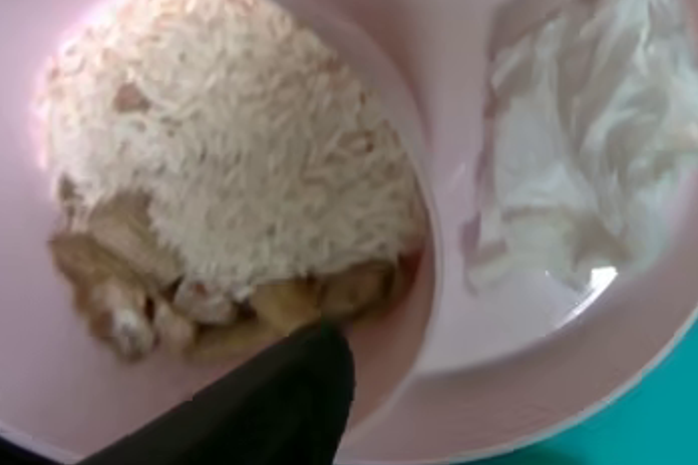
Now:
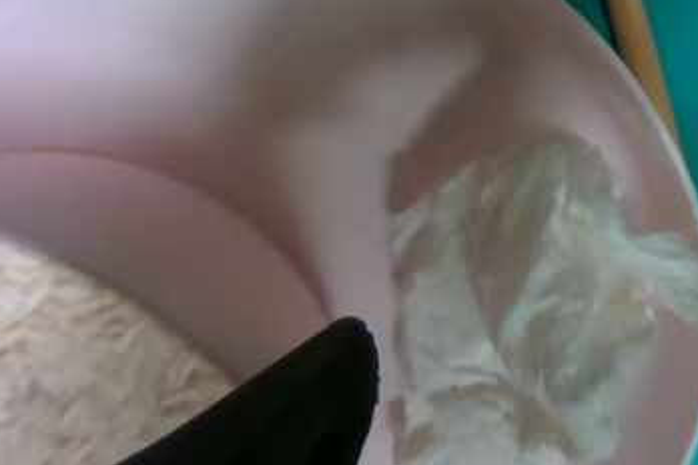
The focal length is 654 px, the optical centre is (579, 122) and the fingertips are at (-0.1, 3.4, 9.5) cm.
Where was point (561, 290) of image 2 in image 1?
[640, 105]
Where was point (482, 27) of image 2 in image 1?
out of view
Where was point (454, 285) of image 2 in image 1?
[543, 110]
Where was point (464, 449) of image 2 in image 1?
[527, 260]
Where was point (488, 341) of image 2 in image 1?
[563, 163]
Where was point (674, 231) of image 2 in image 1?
out of view
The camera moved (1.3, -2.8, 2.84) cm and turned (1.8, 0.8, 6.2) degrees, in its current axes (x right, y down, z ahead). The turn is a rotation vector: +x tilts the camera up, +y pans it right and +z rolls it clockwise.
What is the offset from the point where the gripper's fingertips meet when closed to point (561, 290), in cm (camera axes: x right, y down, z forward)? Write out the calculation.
Same point in image 1: (640, 105)
Lens distortion: small
Without the rotation = (640, 105) rotated by (-1.8, -0.8, -6.2) degrees = (630, 120)
Parallax in y = 120 − 290 = -170 px
Pixels from centre = 120 − 122 = -2 px
Depth = (focal length × move down − pixels from centre × move ahead) / parallax = (654 × (-2.8) − (-2) × 2.84) / (-170) = (-1831.2 − (-5.68)) / (-170) = -1825.52 / (-170) = 10.7 cm
Right of the camera = (x − centre x) × depth / focal length = (561 − 579) × 10.7 / 654 = -0.3 cm
Down from the camera = (y − centre y) × depth / focal length = (290 − 122) × 10.7 / 654 = 2.7 cm
Offset = (right, down, depth) − fingertips = (-0.3, 2.7, 10.7) − (-0.1, 3.4, 9.5) = (-0.2, -0.7, 1.2) cm
Between the fingers? maybe
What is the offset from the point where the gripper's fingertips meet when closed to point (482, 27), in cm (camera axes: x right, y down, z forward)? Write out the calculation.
Same point in image 1: out of view, so can't triangulate
Estimated depth ≈ 11.9 cm
Right of the camera = (x − centre x) × depth / focal length = (482 − 579) × 11.9 / 654 = -1.8 cm
Down from the camera = (y − centre y) × depth / focal length = (27 − 122) × 11.9 / 654 = -1.7 cm
Offset = (right, down, depth) − fingertips = (-1.8, -1.7, 11.9) − (-0.1, 3.4, 9.5) = (-1.7, -5.1, 2.4) cm
Between the fingers? no
